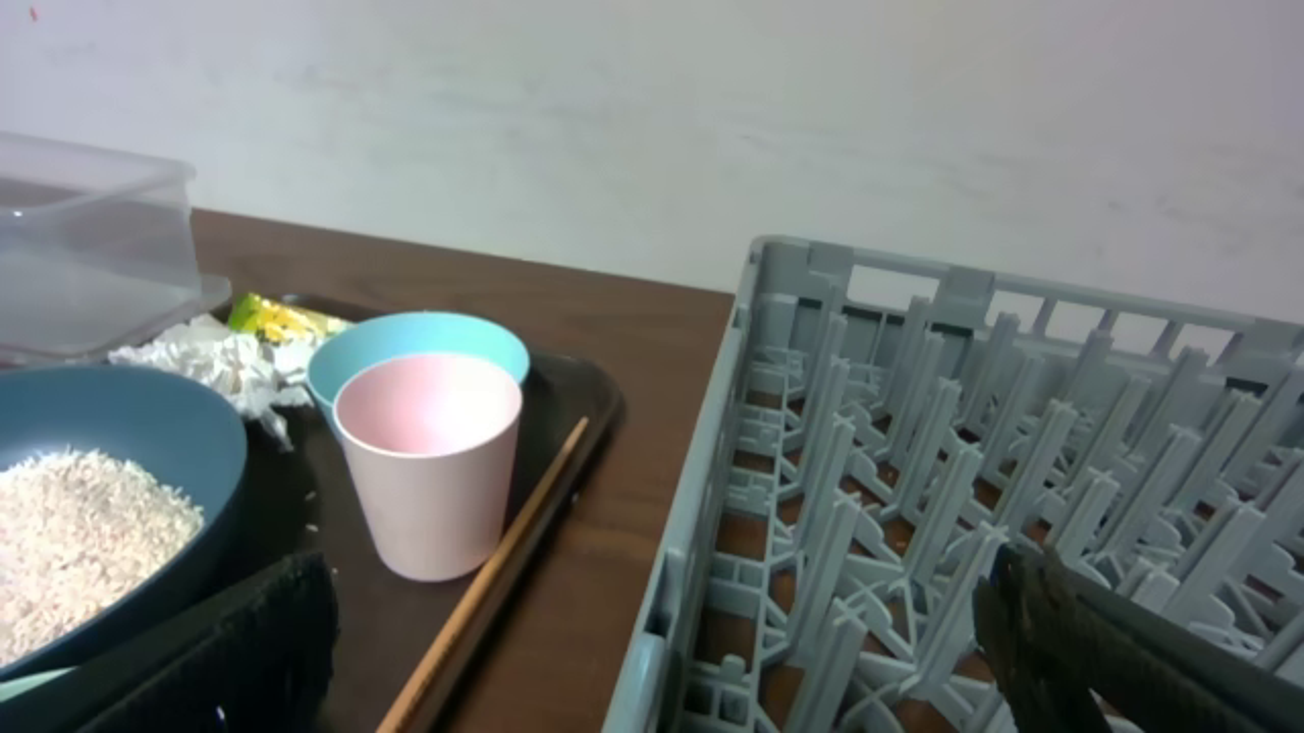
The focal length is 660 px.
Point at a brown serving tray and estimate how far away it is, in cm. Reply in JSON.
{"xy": [300, 499], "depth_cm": 33.0}
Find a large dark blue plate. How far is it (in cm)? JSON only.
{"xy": [137, 414], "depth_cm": 32.1}
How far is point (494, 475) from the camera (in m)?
0.273
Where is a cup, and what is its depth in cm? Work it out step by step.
Location: (428, 408)
Edge pixels: (427, 355), (427, 581)
Size in pixels = 581 - 355 = 226 px
True size ~ 9.9 cm
Distance from the camera = focal length * true size / size in pixels = 660 * 9.9 / 226 = 28.9 cm
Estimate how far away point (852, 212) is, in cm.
56.8
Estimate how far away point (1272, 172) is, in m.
0.500
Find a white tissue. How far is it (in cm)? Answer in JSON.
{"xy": [251, 369], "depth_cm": 37.1}
